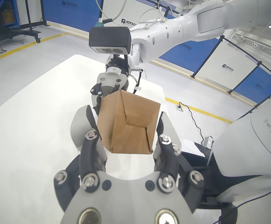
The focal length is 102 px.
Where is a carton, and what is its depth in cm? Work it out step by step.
Position in the image: (129, 125)
Endpoints: (121, 153), (132, 93)
Span in pixels = √((132 − 121)² + (153 − 93)²) = 61 px
Actual span ≈ 8.0 cm
Depth = focal length × actual span / span in pixels = 102 × 8.0 / 61 = 13.4 cm
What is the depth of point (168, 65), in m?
2.99
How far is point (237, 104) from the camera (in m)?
2.70
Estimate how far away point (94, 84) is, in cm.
47.0
